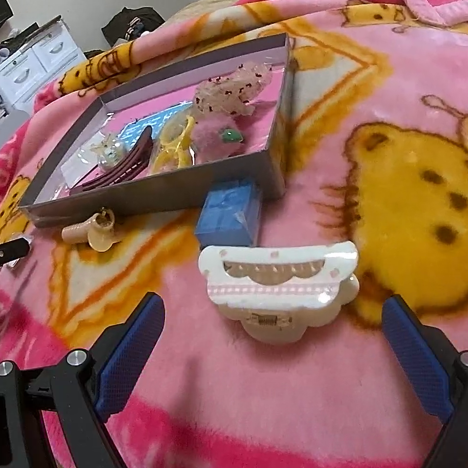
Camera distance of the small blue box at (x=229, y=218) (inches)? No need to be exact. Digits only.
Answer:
6
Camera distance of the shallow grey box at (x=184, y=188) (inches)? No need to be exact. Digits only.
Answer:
7
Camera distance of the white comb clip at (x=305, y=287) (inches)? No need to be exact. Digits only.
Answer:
5
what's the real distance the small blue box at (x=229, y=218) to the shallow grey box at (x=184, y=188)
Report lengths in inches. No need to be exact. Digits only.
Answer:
2
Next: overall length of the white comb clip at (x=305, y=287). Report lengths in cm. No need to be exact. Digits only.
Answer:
7
